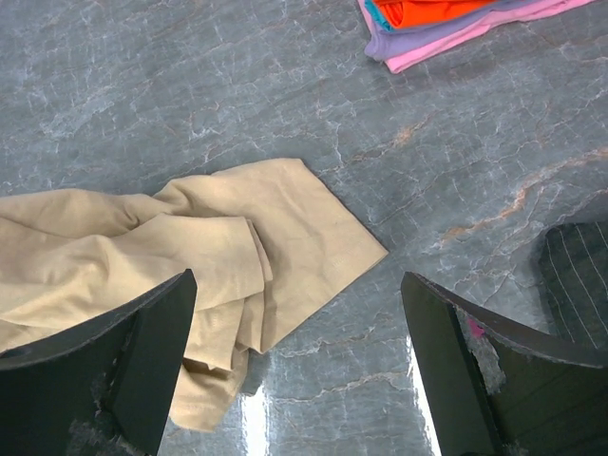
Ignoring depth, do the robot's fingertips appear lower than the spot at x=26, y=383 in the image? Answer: No.
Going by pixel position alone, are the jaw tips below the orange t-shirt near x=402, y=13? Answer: Yes.
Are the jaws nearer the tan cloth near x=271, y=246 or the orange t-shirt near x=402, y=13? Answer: The tan cloth.
